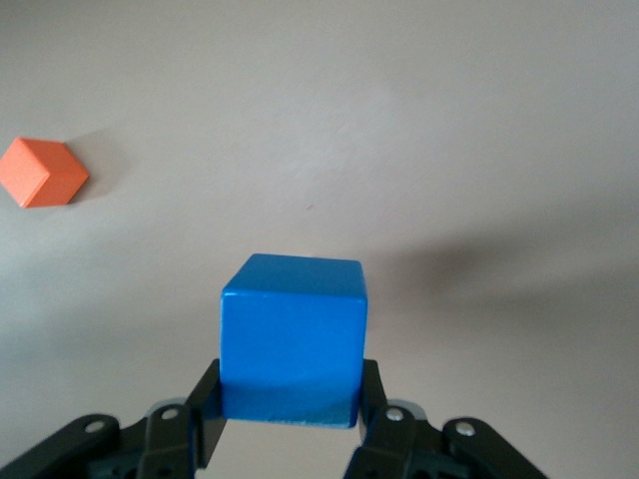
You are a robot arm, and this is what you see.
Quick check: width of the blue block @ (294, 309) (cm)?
5 centimetres
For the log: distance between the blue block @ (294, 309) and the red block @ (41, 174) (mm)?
364 millimetres
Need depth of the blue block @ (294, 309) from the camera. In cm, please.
14 centimetres
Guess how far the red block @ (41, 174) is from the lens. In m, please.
0.37 metres
